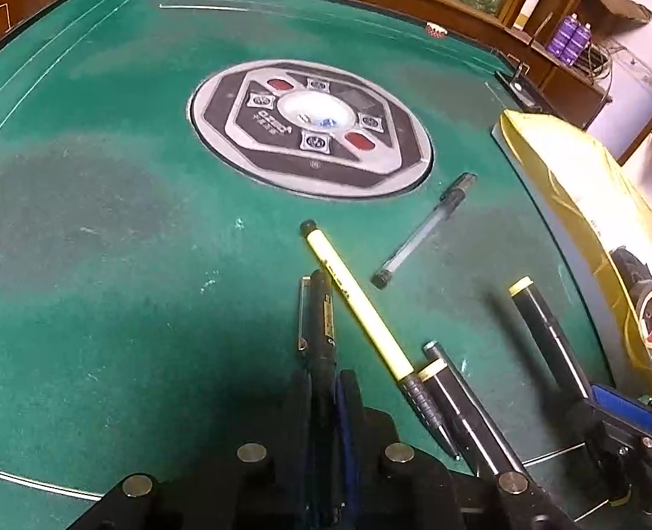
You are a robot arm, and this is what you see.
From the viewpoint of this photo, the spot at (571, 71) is 1.090 metres away.
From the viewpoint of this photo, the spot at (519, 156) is 0.304 metres away.
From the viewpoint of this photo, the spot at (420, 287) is 0.200 metres away.
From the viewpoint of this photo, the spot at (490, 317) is 0.202 metres away.
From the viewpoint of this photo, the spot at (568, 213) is 0.250 metres away.
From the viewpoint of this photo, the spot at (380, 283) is 0.190 metres away.
